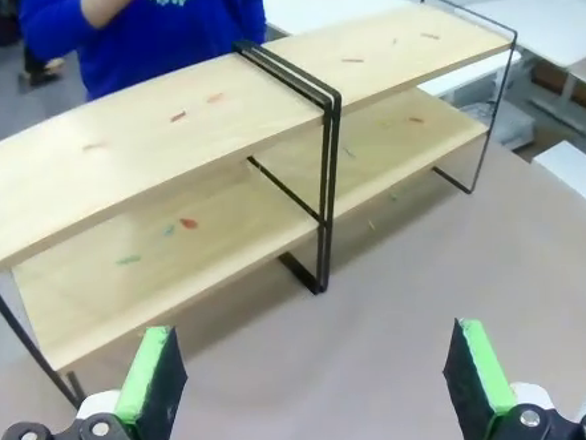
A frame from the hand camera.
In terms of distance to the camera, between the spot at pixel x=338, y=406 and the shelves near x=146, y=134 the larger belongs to the spot at pixel x=338, y=406.
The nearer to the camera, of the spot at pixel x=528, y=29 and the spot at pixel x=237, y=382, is the spot at pixel x=237, y=382.
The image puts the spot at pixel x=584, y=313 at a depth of 73.4 centimetres.
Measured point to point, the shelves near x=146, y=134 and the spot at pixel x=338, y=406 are 43.7 centimetres apart.
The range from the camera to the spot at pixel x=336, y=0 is 168.7 centimetres.
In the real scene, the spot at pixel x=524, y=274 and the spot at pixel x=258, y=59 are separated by 58.8 centimetres, point to point.
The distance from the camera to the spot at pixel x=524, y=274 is 79.9 centimetres.
